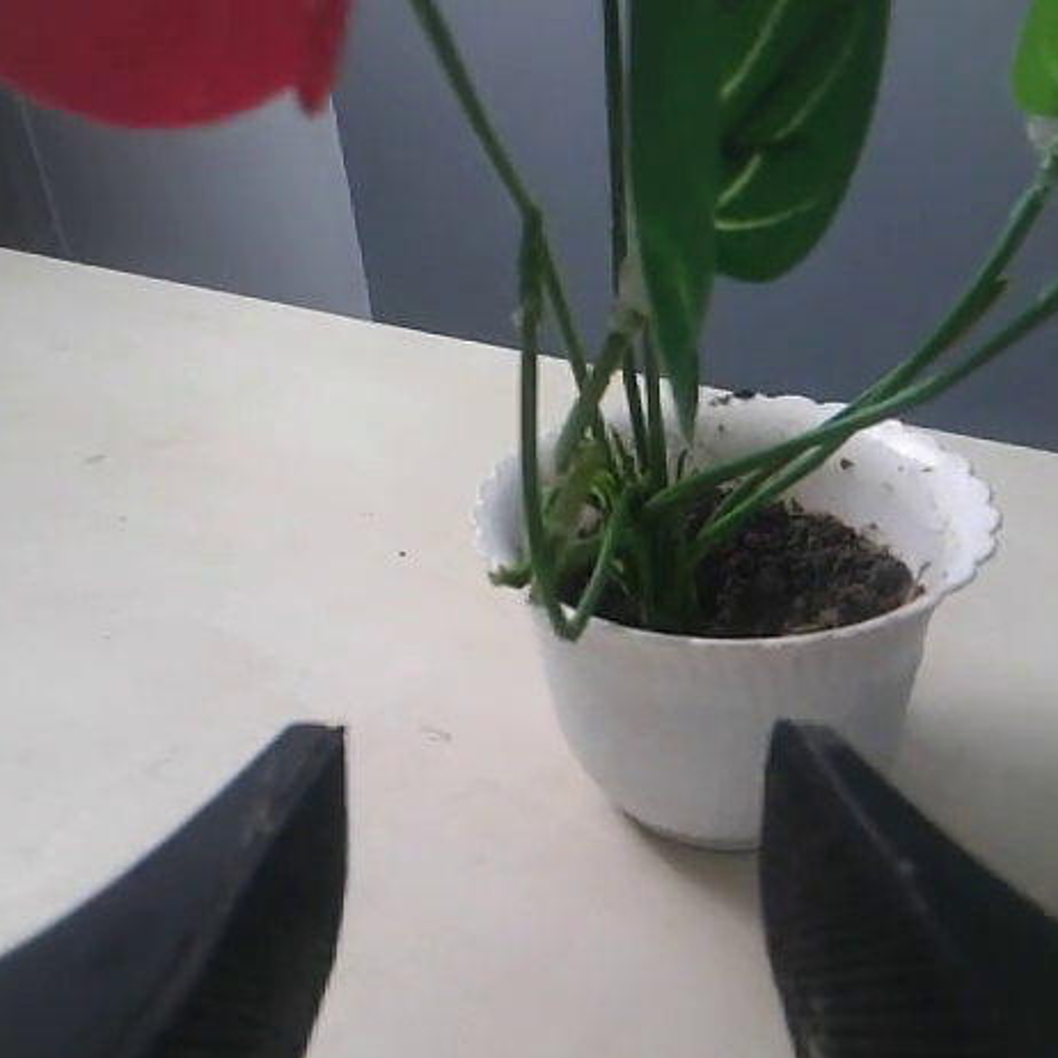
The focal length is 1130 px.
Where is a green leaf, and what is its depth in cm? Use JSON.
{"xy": [800, 58], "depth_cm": 14.5}
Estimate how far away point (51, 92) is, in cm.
10.1
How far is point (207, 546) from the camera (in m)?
0.44
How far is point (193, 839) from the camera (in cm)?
9.0
